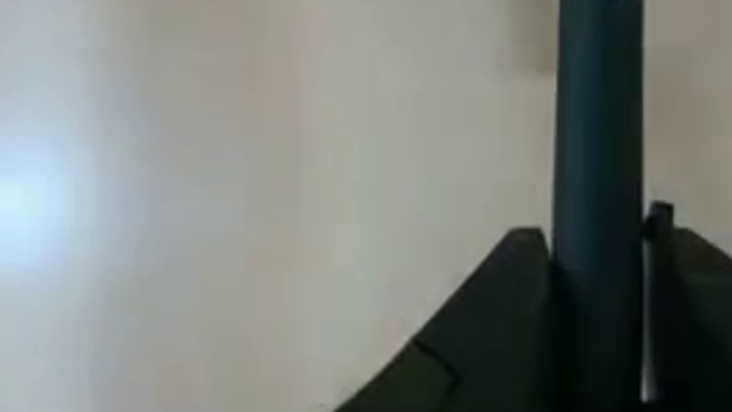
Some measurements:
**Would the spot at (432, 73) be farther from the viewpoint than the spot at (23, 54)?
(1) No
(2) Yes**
1

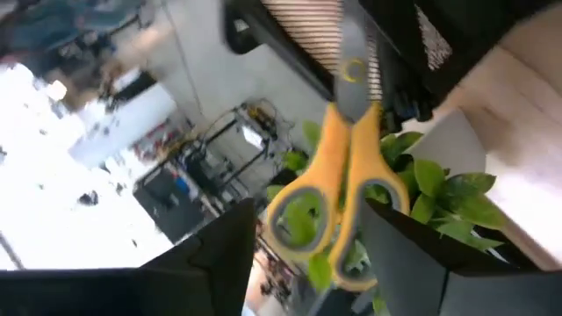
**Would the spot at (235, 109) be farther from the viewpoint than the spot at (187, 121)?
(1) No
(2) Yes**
1

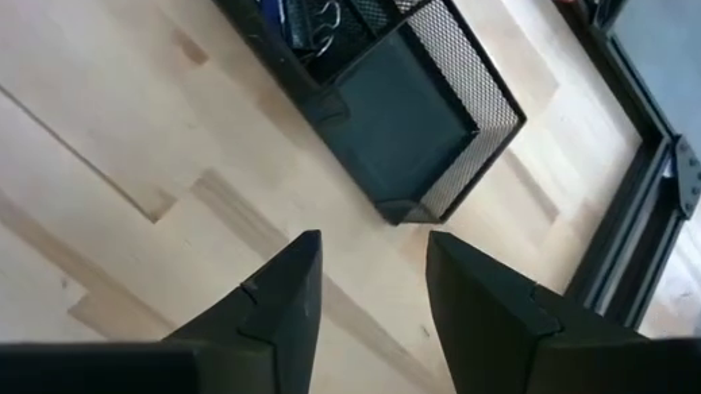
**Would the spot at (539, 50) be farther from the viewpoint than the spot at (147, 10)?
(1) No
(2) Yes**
2

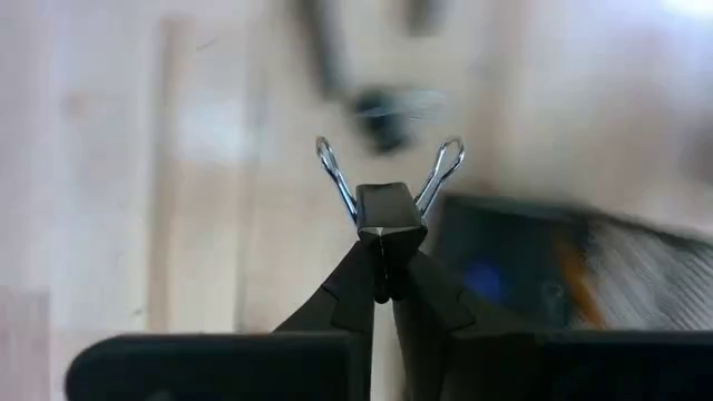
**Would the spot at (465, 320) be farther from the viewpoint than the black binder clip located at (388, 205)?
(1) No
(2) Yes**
1

